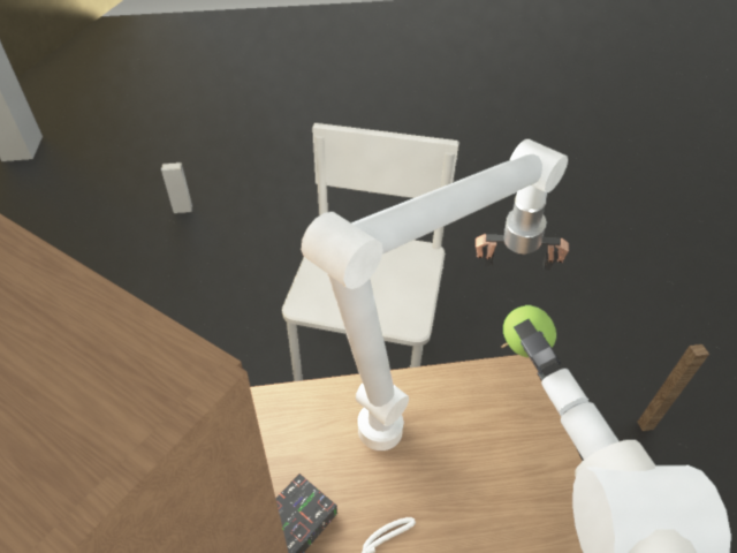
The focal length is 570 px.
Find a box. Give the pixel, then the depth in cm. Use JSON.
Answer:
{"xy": [303, 513], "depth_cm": 77.8}

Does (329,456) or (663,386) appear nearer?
(329,456)

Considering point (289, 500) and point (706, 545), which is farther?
point (289, 500)

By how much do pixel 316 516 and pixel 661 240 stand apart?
2.353m

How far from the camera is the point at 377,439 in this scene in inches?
33.63

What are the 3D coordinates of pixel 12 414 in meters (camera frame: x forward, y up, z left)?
(0.297, -0.073, 0.189)

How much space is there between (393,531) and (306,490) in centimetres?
13.2

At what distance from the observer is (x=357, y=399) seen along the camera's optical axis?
0.830 m

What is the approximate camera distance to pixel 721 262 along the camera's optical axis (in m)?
2.516

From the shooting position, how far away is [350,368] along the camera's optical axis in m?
2.085

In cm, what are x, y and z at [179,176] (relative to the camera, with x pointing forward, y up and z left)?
(254.1, 44.6, 85.1)

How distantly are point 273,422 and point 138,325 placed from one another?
60.2 cm

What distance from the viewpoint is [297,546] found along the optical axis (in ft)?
2.451

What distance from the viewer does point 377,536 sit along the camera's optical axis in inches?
30.85

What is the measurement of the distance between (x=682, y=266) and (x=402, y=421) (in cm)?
208.6

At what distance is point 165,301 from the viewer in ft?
7.525

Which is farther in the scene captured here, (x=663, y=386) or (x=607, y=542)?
(x=663, y=386)

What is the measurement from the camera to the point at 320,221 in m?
0.535
